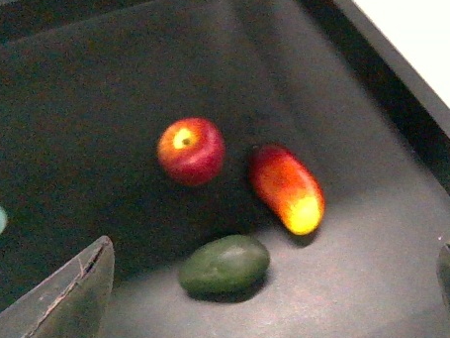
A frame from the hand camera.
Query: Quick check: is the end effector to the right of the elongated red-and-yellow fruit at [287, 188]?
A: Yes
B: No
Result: B
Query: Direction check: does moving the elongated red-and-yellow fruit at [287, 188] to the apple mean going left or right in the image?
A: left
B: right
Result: A
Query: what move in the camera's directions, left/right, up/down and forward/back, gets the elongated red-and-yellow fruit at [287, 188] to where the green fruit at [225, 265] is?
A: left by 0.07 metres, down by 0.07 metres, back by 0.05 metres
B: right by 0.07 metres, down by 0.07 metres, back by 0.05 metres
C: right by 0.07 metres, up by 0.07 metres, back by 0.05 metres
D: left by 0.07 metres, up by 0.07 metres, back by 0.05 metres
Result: A
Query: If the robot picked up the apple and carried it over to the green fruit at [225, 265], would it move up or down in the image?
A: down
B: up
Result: A
